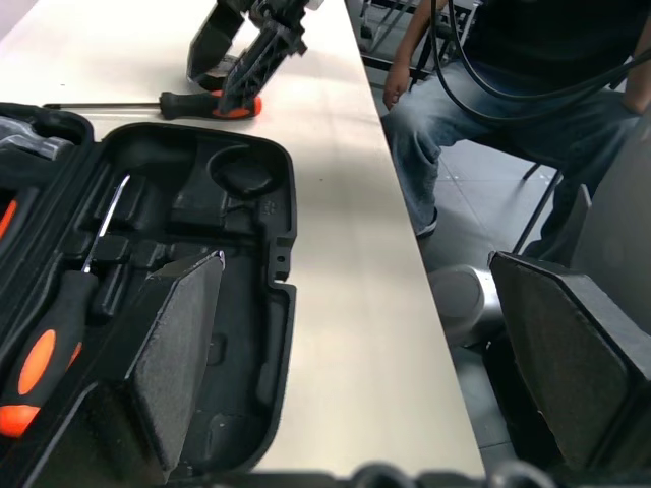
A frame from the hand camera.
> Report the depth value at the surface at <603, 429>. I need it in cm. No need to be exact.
Looks like 6 centimeters.
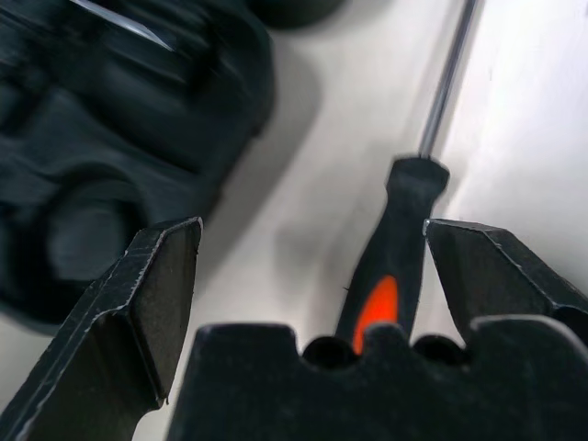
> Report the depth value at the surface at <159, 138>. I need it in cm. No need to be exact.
Looks like 15 centimeters.
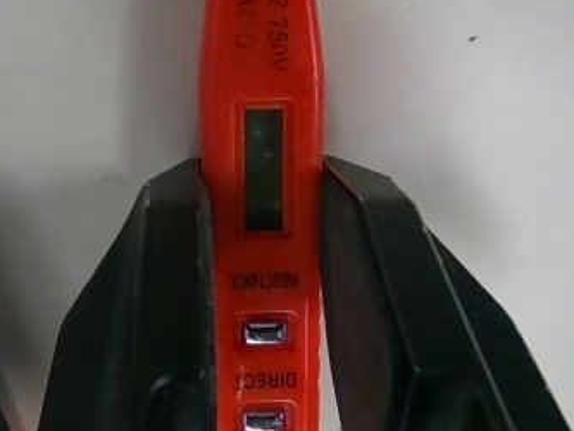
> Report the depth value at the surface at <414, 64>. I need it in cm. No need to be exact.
Looks like 10 centimeters.
